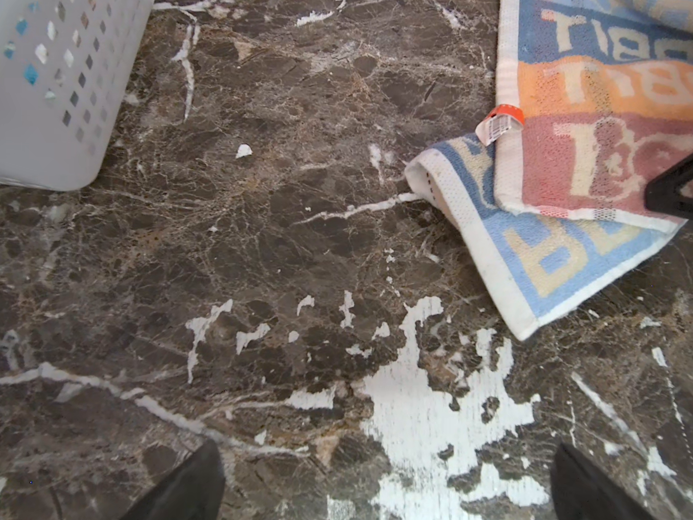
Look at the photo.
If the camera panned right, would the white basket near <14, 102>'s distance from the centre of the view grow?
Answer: yes
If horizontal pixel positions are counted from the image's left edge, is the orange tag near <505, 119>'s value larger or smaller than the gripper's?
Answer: larger
